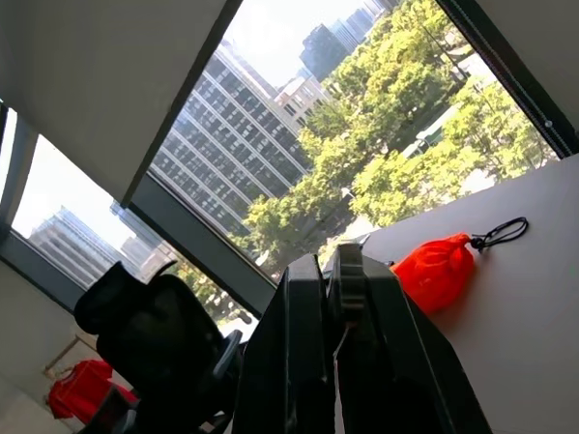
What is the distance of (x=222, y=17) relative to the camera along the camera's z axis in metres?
0.93

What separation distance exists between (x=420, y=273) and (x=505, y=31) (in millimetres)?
407

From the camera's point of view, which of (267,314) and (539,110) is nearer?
(267,314)

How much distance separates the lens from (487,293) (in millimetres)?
445

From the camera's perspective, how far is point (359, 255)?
7.8cm

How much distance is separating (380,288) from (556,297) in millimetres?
392

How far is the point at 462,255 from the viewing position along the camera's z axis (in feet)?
1.60

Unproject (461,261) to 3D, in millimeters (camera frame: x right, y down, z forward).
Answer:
(219, 58, 483)

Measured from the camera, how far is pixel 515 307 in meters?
0.40

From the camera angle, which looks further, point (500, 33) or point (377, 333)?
point (500, 33)

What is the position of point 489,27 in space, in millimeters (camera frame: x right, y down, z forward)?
(311, -294, 596)

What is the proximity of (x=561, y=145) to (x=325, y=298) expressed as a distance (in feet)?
2.40

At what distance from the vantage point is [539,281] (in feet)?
1.32

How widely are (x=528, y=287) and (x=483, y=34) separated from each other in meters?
0.42

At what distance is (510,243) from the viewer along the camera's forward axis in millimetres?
478

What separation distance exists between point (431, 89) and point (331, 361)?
43.26 inches

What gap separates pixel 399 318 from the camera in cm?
6.9

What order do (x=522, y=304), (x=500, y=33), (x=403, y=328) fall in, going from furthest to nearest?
(x=500, y=33), (x=522, y=304), (x=403, y=328)

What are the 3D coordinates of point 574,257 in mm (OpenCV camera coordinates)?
(295, 42, 391)

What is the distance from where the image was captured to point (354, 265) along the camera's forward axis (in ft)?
0.25

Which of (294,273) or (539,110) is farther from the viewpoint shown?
(539,110)

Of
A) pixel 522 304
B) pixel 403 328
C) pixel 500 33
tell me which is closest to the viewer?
pixel 403 328

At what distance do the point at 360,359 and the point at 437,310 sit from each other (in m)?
0.46
